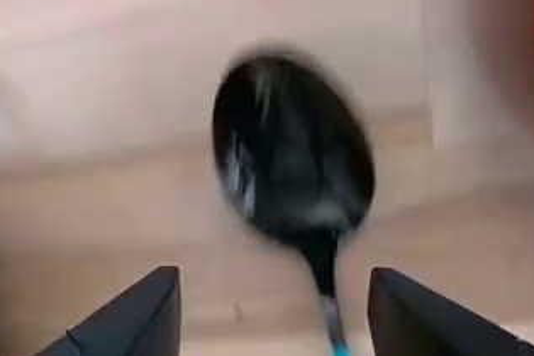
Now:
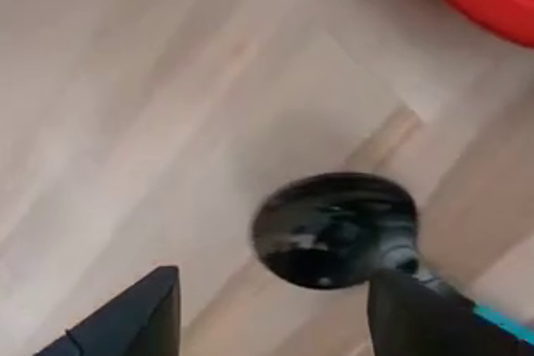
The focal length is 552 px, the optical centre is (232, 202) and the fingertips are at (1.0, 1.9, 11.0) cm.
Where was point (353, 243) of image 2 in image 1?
[294, 176]
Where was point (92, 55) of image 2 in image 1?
out of view
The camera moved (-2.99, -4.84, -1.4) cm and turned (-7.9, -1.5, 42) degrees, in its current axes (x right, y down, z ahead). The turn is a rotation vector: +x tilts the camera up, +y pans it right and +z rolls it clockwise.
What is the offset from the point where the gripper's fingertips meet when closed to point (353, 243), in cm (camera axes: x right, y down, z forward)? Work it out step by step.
In image 1: (294, 176)
Lens distortion: small
Corrected for the turn = (294, 176) rotated by (7.9, 1.5, -42) degrees = (248, 64)
Parallax in y = 64 - 243 = -179 px
Pixels from centre = 64 - 202 = -138 px
Depth = (focal length * move down - pixels from centre * move ahead) / parallax = (552 * (-4.84) - (-138) * (-1.4)) / (-179) = (-2671.68 - 193.2) / (-179) = -2864.88 / (-179) = 16.0 cm
Right of the camera = (x - centre x) * depth / focal length = (353 - 232) * 16.0 / 552 = 3.5 cm
Down from the camera = (y - centre y) * depth / focal length = (243 - 202) * 16.0 / 552 = 1.2 cm
Offset = (right, down, depth) - fingertips = (3.5, 1.2, 16.0) - (1.0, 1.9, 11.0) = (2.5, -0.7, 5.0) cm
Is that point where the fingertips would close? no
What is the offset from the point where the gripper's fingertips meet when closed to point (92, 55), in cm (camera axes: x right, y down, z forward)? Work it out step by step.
In image 1: out of view, so can't triangulate
Estimated depth: about 14.5 cm
Right of the camera = (x - centre x) * depth / focal length = (92 - 232) * 14.5 / 552 = -3.7 cm
Down from the camera = (y - centre y) * depth / focal length = (55 - 202) * 14.5 / 552 = -3.9 cm
Offset = (right, down, depth) - fingertips = (-3.7, -3.9, 14.5) - (1.0, 1.9, 11.0) = (-4.7, -5.8, 3.5) cm
Is that point where the fingertips would close? no
